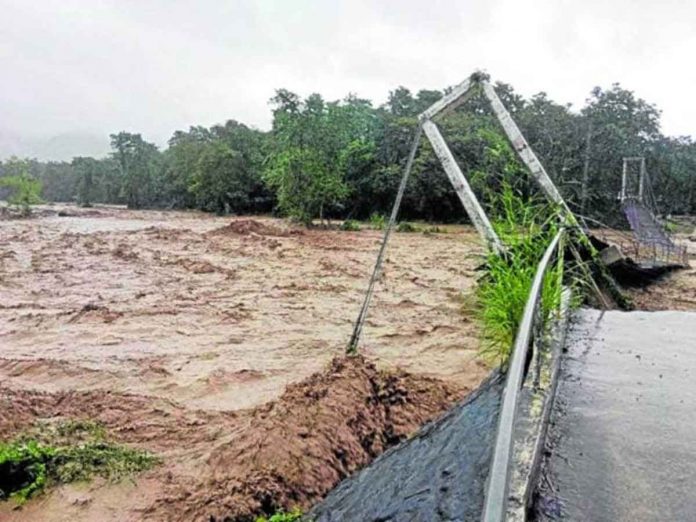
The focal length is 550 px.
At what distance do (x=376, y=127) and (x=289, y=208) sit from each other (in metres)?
8.42

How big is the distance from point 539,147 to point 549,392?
2383 centimetres

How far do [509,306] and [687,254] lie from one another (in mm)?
13350

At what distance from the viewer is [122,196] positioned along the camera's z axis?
148 ft

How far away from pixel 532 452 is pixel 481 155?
78.4ft

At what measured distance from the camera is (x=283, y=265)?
13742 mm

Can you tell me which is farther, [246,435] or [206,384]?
[206,384]

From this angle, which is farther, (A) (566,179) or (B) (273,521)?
(A) (566,179)

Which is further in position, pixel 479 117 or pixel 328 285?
pixel 479 117

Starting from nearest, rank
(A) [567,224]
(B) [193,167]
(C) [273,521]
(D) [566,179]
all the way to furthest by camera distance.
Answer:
(C) [273,521]
(A) [567,224]
(D) [566,179]
(B) [193,167]

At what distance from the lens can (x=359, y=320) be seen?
19.0 feet

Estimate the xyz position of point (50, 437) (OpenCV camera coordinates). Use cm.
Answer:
(-210, 125, 391)

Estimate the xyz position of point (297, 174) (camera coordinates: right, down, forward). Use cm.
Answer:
(-212, -364, 2331)

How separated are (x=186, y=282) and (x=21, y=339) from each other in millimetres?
4494

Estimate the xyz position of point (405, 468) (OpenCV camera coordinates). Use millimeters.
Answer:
(263, 948, 2531)

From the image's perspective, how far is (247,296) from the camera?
32.3ft

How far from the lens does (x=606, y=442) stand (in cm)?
219

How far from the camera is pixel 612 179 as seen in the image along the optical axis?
917 inches

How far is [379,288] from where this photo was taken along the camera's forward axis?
10547 mm

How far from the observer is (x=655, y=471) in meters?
1.97

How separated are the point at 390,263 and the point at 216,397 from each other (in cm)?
935

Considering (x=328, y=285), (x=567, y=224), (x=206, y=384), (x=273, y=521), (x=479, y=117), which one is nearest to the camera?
(x=273, y=521)

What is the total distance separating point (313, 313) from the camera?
851 cm
